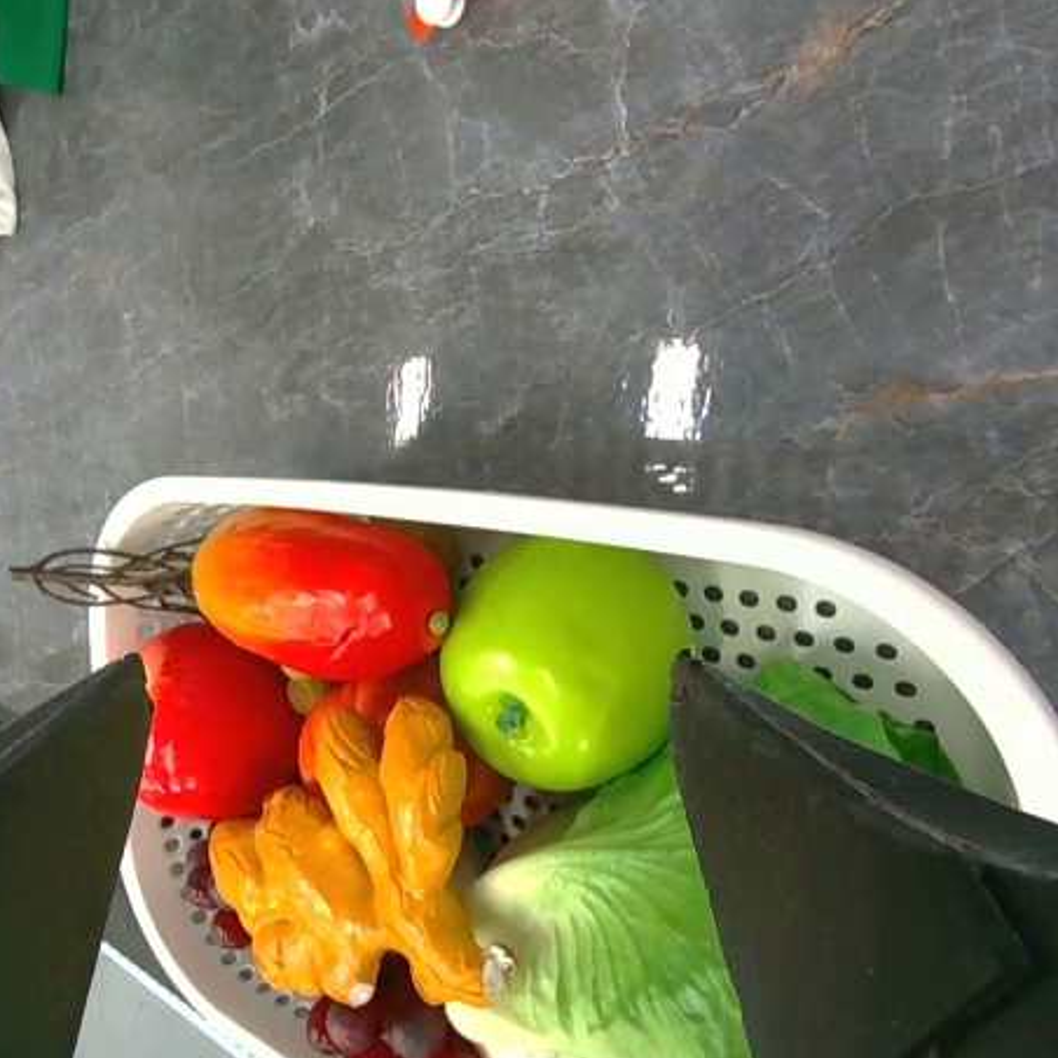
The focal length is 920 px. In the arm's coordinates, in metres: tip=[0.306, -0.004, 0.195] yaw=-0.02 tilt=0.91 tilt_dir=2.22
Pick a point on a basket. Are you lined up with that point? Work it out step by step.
Basket: at (946, 668)
Where the gripper would land, going straight down: (775, 529)
Error right in the picture ≈ 0.063 m
Error up in the picture ≈ -0.011 m
Picture right, in the arm's axes = (cos(yaw), sin(yaw)) = (cos(-0.02), sin(-0.02)) = (1.000, -0.020)
Picture up, in the arm's axes = (-sin(yaw), cos(yaw)) = (0.020, 1.000)
Move = error right × picture right + error up × picture up = 0.063 × (1.000, -0.020) + (-0.011) × (0.020, 1.000) = (0.063, -0.012) m
Goal = tip + move = (0.306, -0.004) + (0.063, -0.012) = (0.369, -0.016) m
Length of the move = √(0.063² + (-0.012)²) = 0.064 m
Lined up (within 0.02 m)? 0.064 ≥ 0.02, so no
